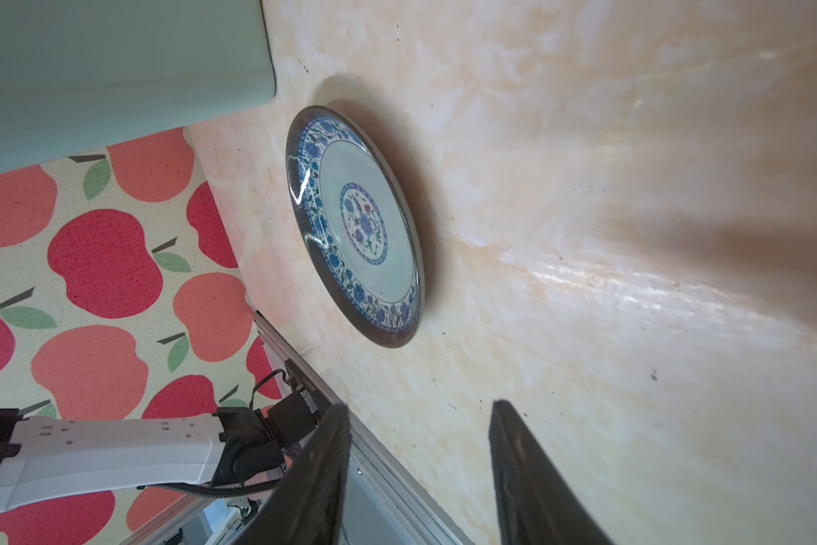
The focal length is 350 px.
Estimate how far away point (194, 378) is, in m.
0.72
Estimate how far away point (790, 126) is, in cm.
7.5
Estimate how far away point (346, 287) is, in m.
0.28
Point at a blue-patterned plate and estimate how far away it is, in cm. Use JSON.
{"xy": [349, 203], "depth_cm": 23.6}
